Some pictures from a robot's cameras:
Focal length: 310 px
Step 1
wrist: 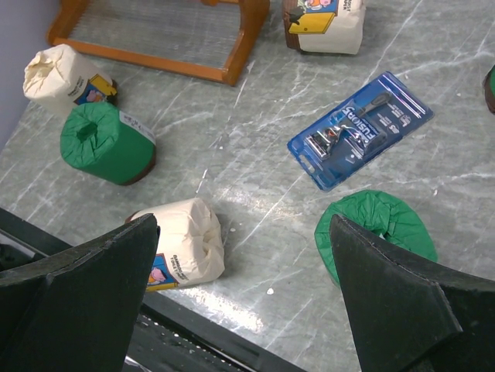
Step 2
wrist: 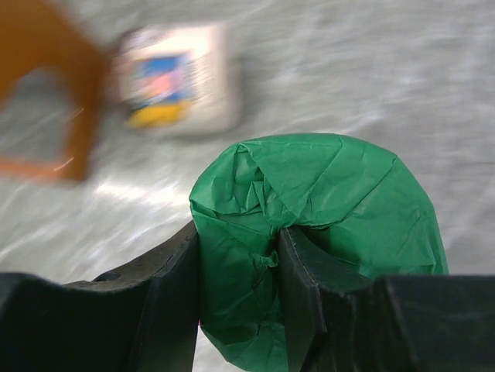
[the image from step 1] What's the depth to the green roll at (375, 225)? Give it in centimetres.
About 30.9 centimetres

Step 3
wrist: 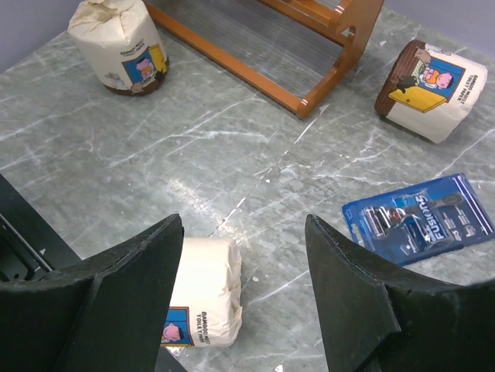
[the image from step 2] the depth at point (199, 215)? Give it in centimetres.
About 13.5 centimetres

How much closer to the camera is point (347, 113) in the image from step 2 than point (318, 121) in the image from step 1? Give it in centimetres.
9.6 centimetres

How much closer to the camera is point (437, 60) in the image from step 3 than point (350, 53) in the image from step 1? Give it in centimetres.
9.6 centimetres

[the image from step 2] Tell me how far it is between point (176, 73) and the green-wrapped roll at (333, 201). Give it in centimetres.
About 22.8 centimetres

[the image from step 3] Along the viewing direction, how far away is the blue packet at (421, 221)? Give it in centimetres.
About 40.2 centimetres

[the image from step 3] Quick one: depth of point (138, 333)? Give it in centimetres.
About 9.4 centimetres

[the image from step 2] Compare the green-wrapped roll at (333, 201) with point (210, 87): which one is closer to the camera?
The green-wrapped roll at (333, 201)

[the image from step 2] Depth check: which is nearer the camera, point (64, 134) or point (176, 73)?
Point (176, 73)

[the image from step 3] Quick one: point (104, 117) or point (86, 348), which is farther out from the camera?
Point (104, 117)

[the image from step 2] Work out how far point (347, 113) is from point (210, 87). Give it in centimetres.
About 18.4 centimetres

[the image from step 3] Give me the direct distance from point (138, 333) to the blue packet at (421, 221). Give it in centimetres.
About 40.4 centimetres

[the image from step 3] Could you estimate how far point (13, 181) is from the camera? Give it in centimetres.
About 46.6 centimetres

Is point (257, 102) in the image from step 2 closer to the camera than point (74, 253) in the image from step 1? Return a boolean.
False

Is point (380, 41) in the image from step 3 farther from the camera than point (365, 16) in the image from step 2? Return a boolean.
True

